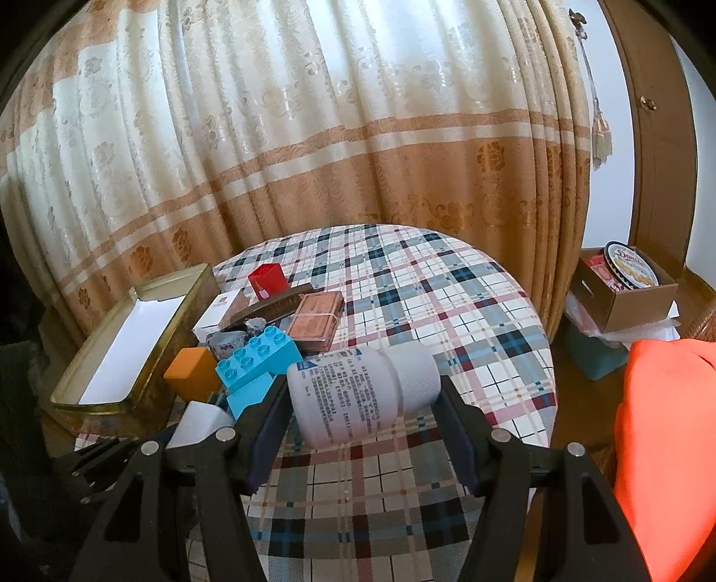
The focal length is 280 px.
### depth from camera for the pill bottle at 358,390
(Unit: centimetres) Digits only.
9.3

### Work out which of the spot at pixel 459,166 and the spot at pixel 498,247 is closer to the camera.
spot at pixel 459,166

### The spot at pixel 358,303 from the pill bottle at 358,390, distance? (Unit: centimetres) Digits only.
20.0

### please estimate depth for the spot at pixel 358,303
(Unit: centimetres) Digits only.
28.9

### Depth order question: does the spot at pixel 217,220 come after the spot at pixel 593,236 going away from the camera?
Nope.

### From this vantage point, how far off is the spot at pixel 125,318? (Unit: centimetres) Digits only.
35.5

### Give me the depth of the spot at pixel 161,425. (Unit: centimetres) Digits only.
19.1

